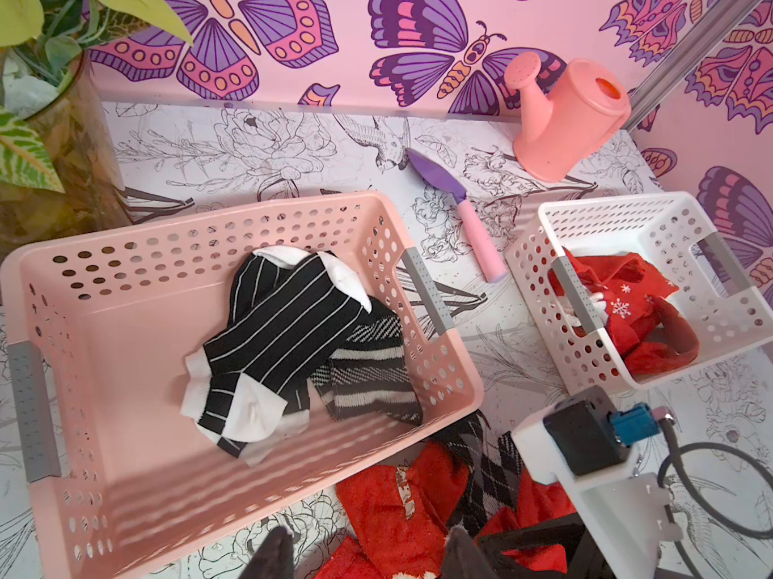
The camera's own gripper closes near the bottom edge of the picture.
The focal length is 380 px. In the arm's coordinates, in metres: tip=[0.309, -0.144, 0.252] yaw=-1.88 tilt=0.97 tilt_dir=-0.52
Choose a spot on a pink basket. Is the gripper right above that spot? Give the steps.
Pink basket: pixel (209, 221)
Spot straight below the gripper: (282, 544)
Error right in the picture ≈ -0.086 m
Error up in the picture ≈ 0.216 m
Picture right, in the arm's axes = (cos(yaw), sin(yaw)) = (cos(-1.88), sin(-1.88)) = (-0.304, -0.953)
Picture up, in the arm's axes = (-sin(yaw), cos(yaw)) = (0.953, -0.304)
Move = error right × picture right + error up × picture up = -0.086 × (-0.304, -0.953) + 0.216 × (0.953, -0.304) = (0.232, 0.016) m
Target = tip + move = (0.309, -0.144) + (0.232, 0.016) = (0.541, -0.128) m
Length of the move = √(0.232² + 0.016²) = 0.233 m
Lined up (within 0.02 m)? 0.233 ≥ 0.02, so no
